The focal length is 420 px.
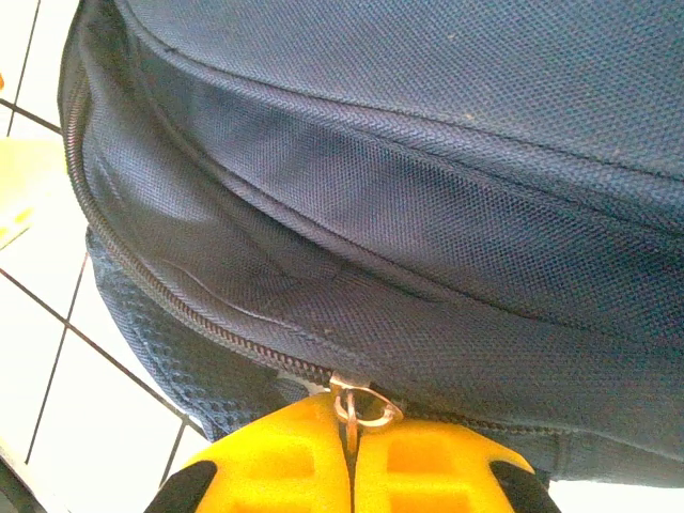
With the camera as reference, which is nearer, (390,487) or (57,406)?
(390,487)

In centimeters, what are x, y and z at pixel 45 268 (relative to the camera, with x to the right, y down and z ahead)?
(-17.8, 0.5, 25.1)

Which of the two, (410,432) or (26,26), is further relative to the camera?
(26,26)

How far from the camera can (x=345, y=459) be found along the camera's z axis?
0.07 metres

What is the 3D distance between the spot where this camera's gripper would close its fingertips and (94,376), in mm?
200

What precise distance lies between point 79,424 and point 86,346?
46mm

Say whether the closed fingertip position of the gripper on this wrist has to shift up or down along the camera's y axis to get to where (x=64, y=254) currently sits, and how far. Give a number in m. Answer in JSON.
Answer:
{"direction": "up", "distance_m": 0.038}

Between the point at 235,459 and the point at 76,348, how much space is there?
222 millimetres

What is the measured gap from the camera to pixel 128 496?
8.75 inches

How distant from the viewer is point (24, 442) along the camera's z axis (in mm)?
261

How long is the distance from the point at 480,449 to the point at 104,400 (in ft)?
0.75

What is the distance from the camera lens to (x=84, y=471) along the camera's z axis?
237 mm

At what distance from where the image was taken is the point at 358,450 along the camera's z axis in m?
0.07

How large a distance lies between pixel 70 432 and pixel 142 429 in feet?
0.20

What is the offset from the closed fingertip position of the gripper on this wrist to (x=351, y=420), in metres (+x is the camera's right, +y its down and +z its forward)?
(0.000, -0.006, -0.019)

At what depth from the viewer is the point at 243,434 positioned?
0.07m

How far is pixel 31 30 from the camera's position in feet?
0.83

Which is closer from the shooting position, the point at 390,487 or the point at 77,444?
the point at 390,487

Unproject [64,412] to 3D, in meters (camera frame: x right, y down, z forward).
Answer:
(-0.162, 0.088, 0.244)

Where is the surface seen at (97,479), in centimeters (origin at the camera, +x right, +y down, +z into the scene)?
(-13.6, 12.1, 23.2)

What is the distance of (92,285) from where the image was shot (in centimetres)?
23.3

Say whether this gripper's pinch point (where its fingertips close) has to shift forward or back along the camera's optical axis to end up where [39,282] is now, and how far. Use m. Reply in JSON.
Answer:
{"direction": "forward", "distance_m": 0.161}

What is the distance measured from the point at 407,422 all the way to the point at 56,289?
249 mm

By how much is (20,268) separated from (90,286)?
0.218 feet

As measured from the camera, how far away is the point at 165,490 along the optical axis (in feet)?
0.19
